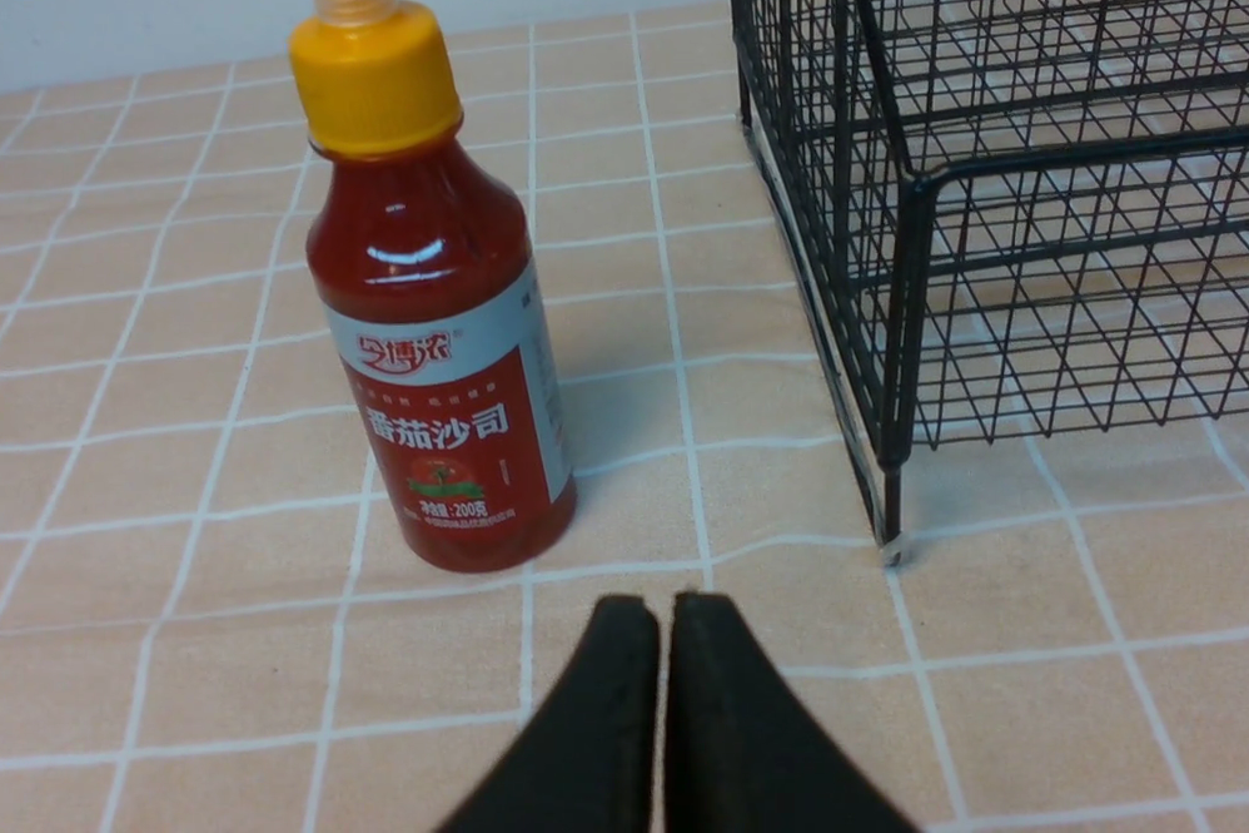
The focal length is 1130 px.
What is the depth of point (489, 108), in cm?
50.5
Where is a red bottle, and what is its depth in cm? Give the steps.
Location: (419, 258)
Edges: (316, 281), (524, 212)
Size in the image = √((524 - 316)² + (281 - 212)²) = 219 px
Physical size ≈ 4.9 cm
Distance = focal length · physical size / size in the image = 1130 · 4.9 / 219 = 25.3 cm
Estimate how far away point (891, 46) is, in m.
0.491
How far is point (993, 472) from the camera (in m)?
0.316
